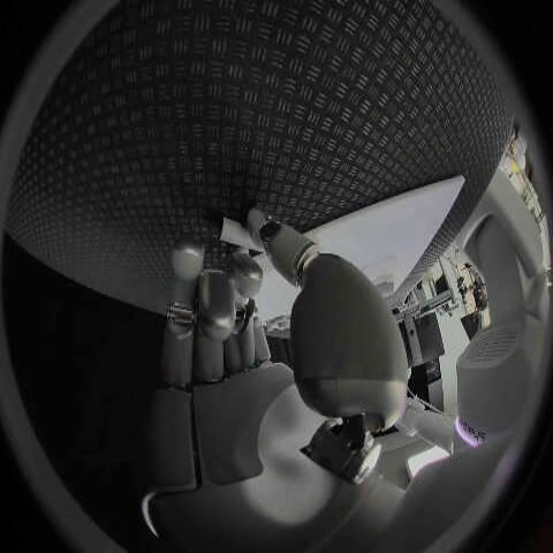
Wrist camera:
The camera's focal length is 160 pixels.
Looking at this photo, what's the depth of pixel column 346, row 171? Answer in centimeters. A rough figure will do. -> 9 centimetres from the camera.
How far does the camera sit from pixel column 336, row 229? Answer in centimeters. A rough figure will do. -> Roughly 14 centimetres.
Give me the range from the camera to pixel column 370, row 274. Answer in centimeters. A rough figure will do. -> Approximately 21 centimetres.
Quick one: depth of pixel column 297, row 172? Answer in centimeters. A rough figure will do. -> I'd estimate 9 centimetres.
